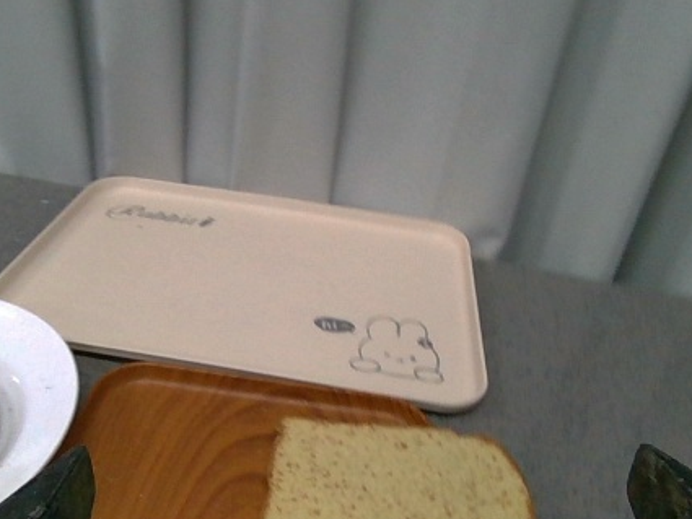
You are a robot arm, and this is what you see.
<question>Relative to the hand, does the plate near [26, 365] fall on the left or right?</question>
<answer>left</answer>
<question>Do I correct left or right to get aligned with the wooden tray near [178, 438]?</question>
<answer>left</answer>
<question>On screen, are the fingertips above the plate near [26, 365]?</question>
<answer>no</answer>
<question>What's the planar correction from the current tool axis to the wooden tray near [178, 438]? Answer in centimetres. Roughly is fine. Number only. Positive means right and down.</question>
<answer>(-8, 20)</answer>
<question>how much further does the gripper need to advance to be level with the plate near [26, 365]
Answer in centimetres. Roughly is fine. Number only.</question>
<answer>26</answer>
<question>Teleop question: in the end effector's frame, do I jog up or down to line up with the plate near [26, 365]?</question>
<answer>down</answer>
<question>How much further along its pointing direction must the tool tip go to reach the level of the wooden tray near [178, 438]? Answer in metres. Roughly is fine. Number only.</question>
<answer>0.23</answer>
